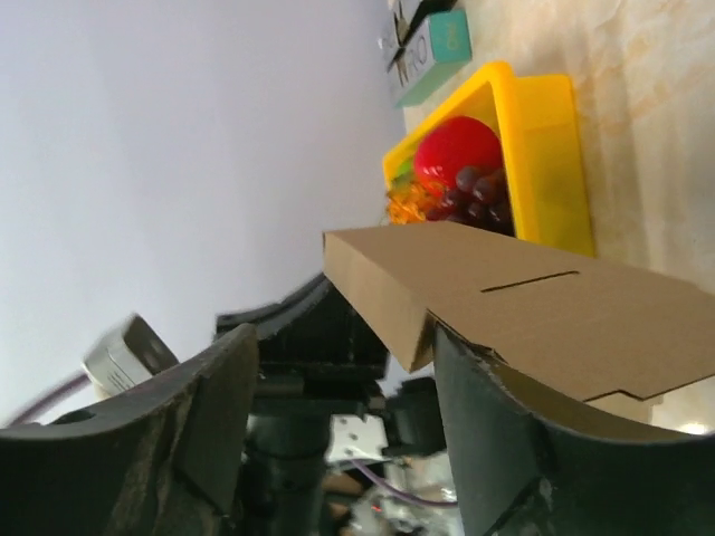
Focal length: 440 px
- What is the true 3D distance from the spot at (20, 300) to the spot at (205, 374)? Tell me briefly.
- Roughly 806 mm.
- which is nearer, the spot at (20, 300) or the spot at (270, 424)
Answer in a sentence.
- The spot at (270, 424) sits closer.
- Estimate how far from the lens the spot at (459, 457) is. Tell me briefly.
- Roughly 116 mm from the viewpoint.
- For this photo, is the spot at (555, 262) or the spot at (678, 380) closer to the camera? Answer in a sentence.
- The spot at (678, 380) is in front.
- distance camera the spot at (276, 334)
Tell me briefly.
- Depth: 239 mm.
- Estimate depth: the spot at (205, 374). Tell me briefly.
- About 95 mm.
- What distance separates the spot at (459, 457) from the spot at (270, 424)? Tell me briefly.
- approx 160 mm
